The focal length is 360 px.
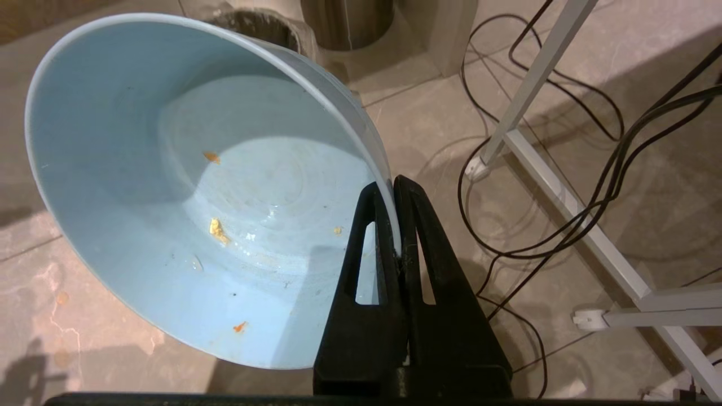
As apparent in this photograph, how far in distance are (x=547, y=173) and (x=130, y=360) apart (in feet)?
2.655

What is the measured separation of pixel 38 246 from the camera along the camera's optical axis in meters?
0.758

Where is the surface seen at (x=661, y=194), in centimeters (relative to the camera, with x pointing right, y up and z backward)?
(60.2, 1.9, -72.8)

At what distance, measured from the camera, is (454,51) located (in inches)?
29.88

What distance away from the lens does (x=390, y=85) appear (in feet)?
2.733

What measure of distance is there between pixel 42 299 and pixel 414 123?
84.1 centimetres

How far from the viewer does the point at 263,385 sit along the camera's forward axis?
64.1 centimetres

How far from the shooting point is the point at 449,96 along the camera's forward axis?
814 millimetres

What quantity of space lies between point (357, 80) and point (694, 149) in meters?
0.729

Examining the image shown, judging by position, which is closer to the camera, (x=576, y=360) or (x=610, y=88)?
(x=576, y=360)

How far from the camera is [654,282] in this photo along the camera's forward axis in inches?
26.88

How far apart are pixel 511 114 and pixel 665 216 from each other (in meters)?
0.442

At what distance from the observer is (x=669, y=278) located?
0.684 metres

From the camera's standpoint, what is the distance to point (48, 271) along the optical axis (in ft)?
2.420

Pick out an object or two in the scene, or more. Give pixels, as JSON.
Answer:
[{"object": "dish", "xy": [186, 191]}]

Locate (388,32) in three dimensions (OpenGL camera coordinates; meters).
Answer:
(0.062, 0.414, -0.880)
